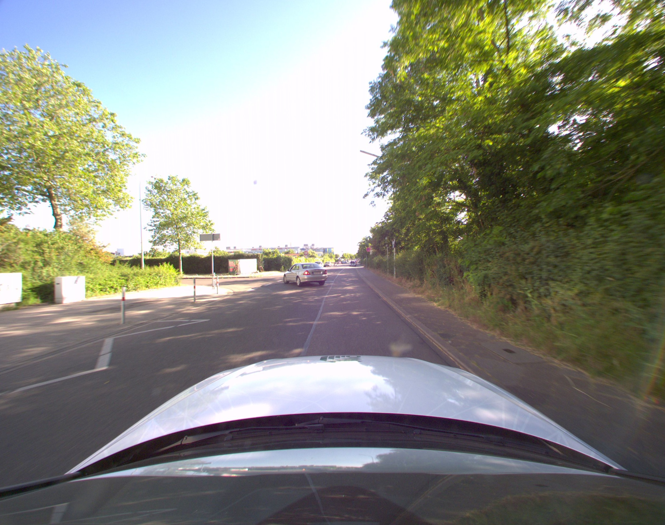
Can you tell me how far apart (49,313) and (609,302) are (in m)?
13.5

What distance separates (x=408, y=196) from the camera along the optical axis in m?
6.45

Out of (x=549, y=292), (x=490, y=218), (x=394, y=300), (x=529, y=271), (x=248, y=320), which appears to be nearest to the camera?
(x=549, y=292)

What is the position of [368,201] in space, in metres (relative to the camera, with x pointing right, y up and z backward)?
(1.35, 2.50, -10.59)

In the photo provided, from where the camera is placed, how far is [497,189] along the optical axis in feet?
28.4

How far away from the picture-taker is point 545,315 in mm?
4376

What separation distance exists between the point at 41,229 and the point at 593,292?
23722 mm

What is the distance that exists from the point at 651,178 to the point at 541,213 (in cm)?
182

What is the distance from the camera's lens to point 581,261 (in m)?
3.72

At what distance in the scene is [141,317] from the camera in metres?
7.20

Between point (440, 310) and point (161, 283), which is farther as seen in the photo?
point (161, 283)

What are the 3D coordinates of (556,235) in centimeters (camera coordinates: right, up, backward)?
(374, 44, -425)

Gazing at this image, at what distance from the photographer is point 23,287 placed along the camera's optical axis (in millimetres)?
8880

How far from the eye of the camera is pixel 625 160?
13.6 ft

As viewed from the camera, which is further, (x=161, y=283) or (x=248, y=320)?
(x=161, y=283)

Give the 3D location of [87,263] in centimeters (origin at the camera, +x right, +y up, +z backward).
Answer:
(-1324, -11, -1320)

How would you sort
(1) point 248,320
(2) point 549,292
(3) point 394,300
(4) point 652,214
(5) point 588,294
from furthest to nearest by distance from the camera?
(3) point 394,300
(1) point 248,320
(2) point 549,292
(5) point 588,294
(4) point 652,214

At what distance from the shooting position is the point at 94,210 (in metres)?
17.0

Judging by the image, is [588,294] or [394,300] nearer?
[588,294]

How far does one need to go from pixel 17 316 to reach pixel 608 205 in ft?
47.6

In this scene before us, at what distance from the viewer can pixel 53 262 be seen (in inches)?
444

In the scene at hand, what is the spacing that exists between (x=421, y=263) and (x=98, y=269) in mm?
16460

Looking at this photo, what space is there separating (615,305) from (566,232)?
1.47 metres
